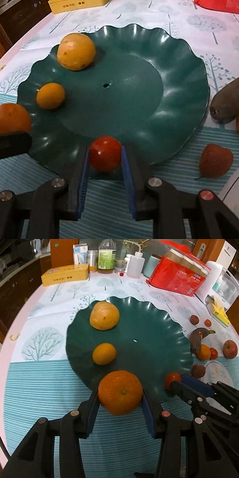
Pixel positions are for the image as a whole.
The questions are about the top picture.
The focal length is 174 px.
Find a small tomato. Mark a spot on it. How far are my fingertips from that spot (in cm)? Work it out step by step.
Where the fingertips would meet: at (106, 151), depth: about 12.9 cm
Small tomato: at (105, 153), depth: about 12.1 cm
Forward = object depth - fingertip depth = 12.1 - 12.9 = -0.8 cm
Right of the fingertips: about -0.1 cm
Down from the fingertips: about -0.1 cm
Distance = sqrt(forward^2 + right^2 + down^2) = sqrt((-0.8)^2 + (-0.1)^2 + (-0.1)^2) = 0.8 cm
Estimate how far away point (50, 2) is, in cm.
45.6
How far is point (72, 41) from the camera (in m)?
0.220
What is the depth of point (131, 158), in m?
0.102
